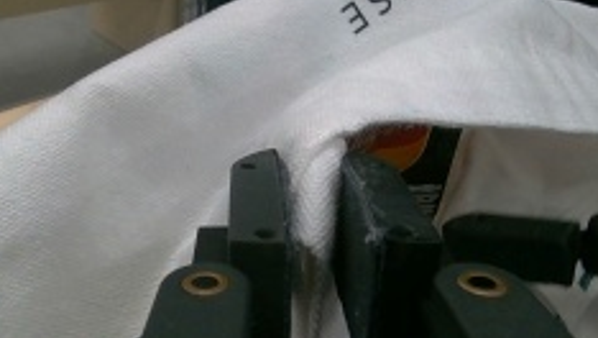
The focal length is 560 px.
Work out how far the spot at pixel <111, 57> is from the camera's viewpoint. In cm, please. Digits only.
Answer:
210.8
Camera-wise, the spot at pixel <16, 93> or the spot at pixel <254, 277>, which is closer?
Answer:
spot at pixel <254, 277>
What's the camera's distance to the spot at pixel <264, 198> in cm? Digits only.
Answer:
9.0
